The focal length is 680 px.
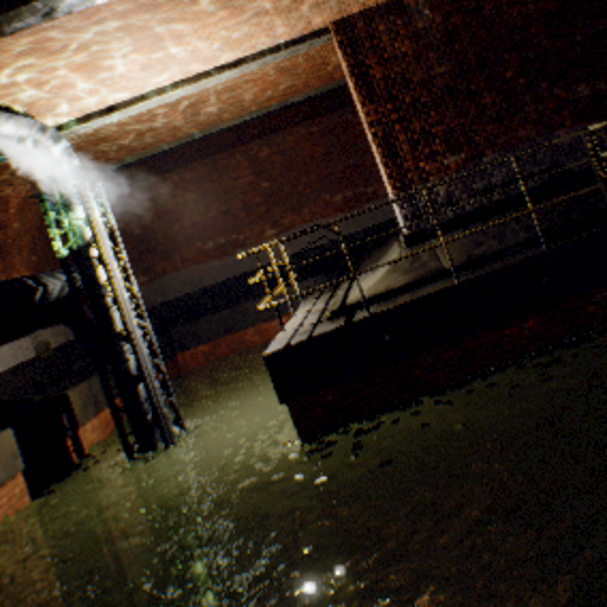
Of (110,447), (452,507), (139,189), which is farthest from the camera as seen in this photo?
(139,189)

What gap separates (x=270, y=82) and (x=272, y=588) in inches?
409

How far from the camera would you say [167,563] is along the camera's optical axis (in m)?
12.2

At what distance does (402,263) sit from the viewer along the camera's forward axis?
424 inches

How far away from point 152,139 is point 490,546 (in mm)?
11340

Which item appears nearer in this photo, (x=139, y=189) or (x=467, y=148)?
(x=467, y=148)

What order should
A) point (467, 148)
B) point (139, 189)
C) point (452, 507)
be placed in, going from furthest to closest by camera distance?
1. point (139, 189)
2. point (467, 148)
3. point (452, 507)

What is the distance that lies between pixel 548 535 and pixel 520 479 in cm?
78

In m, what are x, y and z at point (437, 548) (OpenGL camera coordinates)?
(1.79, -3.05, -9.55)

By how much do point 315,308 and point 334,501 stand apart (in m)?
3.44

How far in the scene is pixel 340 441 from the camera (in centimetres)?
949

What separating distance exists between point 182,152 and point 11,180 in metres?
5.66

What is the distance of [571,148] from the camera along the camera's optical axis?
1061cm

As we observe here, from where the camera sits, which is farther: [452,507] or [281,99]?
[281,99]

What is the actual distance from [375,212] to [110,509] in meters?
11.0

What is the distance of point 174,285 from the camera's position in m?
22.1

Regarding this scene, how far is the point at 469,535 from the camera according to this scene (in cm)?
947

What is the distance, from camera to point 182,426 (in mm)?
12592

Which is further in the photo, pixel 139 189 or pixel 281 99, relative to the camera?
pixel 139 189

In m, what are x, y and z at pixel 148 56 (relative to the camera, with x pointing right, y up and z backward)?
(-2.37, 3.83, -10.28)

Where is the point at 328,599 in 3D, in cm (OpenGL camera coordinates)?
(54, -499, -1331)

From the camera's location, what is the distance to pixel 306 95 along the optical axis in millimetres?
15940

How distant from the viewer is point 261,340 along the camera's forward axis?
1974 cm
